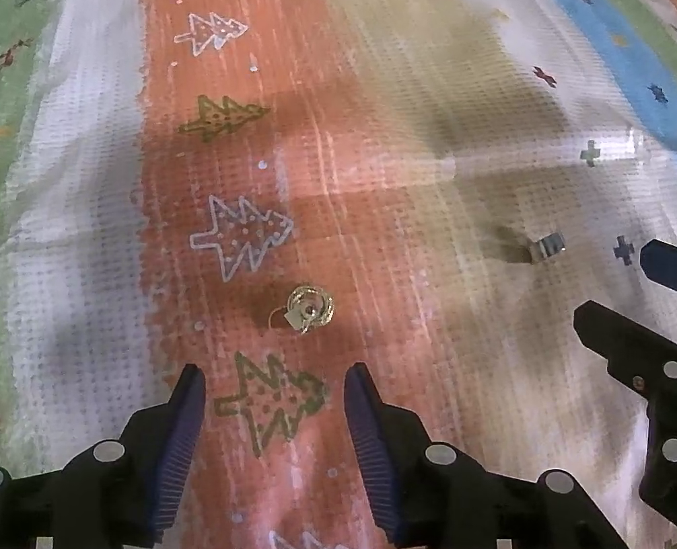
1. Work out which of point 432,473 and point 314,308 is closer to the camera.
Point 432,473.
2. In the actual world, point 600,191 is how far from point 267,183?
176 millimetres.
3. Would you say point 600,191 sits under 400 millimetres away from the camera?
Yes.
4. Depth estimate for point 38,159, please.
161 millimetres.
